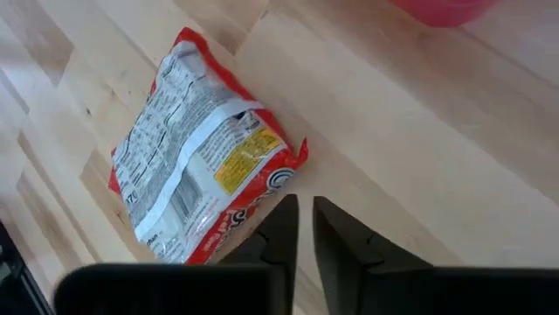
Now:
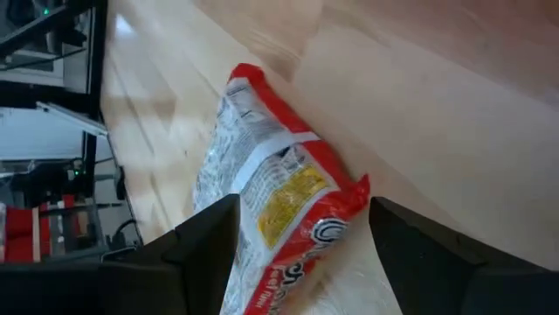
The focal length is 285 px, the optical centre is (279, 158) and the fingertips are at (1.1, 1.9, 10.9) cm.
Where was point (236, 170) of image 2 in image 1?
[192, 128]
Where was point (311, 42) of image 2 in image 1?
[258, 22]
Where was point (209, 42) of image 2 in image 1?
out of view
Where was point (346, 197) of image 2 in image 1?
[293, 153]
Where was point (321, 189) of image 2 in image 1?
[277, 146]
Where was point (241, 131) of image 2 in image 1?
[198, 93]
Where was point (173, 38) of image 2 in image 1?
out of view
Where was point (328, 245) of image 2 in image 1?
[274, 191]
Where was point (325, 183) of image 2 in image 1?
[279, 141]
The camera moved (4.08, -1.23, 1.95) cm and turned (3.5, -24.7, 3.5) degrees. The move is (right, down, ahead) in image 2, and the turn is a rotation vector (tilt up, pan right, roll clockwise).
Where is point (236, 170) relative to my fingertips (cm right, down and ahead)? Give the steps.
Match in image 1: (192, 128)
Lens distortion: small
Without the rotation = (192, 128) rotated by (-3.5, 24.7, -3.5) degrees = (317, 148)
Shift in x = 317 - 236 = 81 px
Pixels from centre = 317 - 279 = 38 px
Depth = (focal length * move right - pixels from centre * move ahead) / shift = (285 * 4.08 - 38 * 1.95) / 81 = (1162.8 - 74.1) / 81 = 1088.7 / 81 = 13.4 cm
Right of the camera = (x - centre x) * depth / focal length = (236 - 279) * 13.4 / 285 = -2.0 cm
Down from the camera = (y - centre y) * depth / focal length = (170 - 158) * 13.4 / 285 = 0.6 cm
Offset = (right, down, depth) - fingertips = (-2.0, 0.6, 13.4) - (1.1, 1.9, 10.9) = (-3.1, -1.3, 2.5) cm
Would closing now pinch that exact spot? no
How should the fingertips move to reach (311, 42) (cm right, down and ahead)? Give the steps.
Match in image 1: (258, 22)
Lens distortion: small
Without the rotation = (258, 22) rotated by (-3.5, 24.7, -3.5) degrees = (376, 34)
Shift in x = 376 - 311 = 65 px
Pixels from centre = 376 - 279 = 97 px
Depth = (focal length * move right - pixels from centre * move ahead) / shift = (285 * 4.08 - 97 * 1.95) / 65 = (1162.8 - 189.15) / 65 = 973.65 / 65 = 15.0 cm
Right of the camera = (x - centre x) * depth / focal length = (311 - 279) * 15.0 / 285 = 1.7 cm
Down from the camera = (y - centre y) * depth / focal length = (42 - 158) * 15.0 / 285 = -6.1 cm
Offset = (right, down, depth) - fingertips = (1.7, -6.1, 15.0) - (1.1, 1.9, 10.9) = (0.6, -8.0, 4.1) cm
Would closing now pinch that exact spot? no
